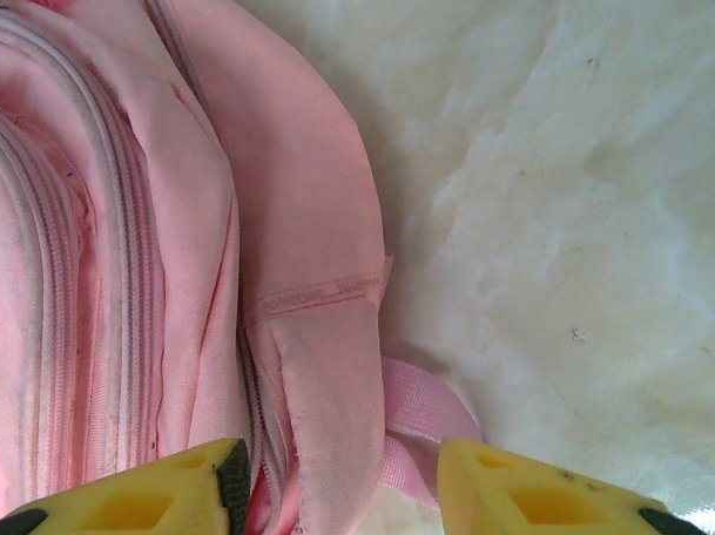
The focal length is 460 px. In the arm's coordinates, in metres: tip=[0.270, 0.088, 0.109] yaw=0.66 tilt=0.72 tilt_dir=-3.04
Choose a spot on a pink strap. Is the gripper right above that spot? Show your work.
Pink strap: at (427, 405)
Where the gripper would land: (500, 359)
Offset right in the picture ≈ -0.022 m
Offset up in the picture ≈ -0.017 m
Picture right, in the arm's axes = (cos(yaw), sin(yaw)) = (cos(0.66), sin(0.66)) = (0.790, 0.613)
Picture up, in the arm's axes = (-sin(yaw), cos(yaw)) = (-0.613, 0.790)
Move = offset right × picture right + offset up × picture up = -0.022 × (0.790, 0.613) + (-0.017) × (-0.613, 0.790) = (-0.007, -0.027) m
Target = tip + move = (0.270, 0.088) + (-0.007, -0.027) = (0.263, 0.061) m
Distance to move = √((-0.007)² + (-0.027)²) = 0.028 m
Lined up (within 0.02 m)? 0.028 ≥ 0.02, so no
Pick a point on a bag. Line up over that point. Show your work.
Bag: at (141, 235)
Where the gripper would land: (500, 359)
Offset right in the picture ≈ -0.085 m
Offset up in the picture ≈ 0.047 m
Picture right, in the arm's axes = (cos(yaw), sin(yaw)) = (cos(0.66), sin(0.66)) = (0.790, 0.613)
Picture up, in the arm's axes = (-sin(yaw), cos(yaw)) = (-0.613, 0.790)
Move = offset right × picture right + offset up × picture up = -0.085 × (0.790, 0.613) + 0.047 × (-0.613, 0.790) = (-0.096, -0.015) m
Target = tip + move = (0.270, 0.088) + (-0.096, -0.015) = (0.174, 0.073) m
Distance to move = √((-0.096)² + (-0.015)²) = 0.097 m
Lined up before moving (within 0.02 m)? 0.097 ≥ 0.02, so no
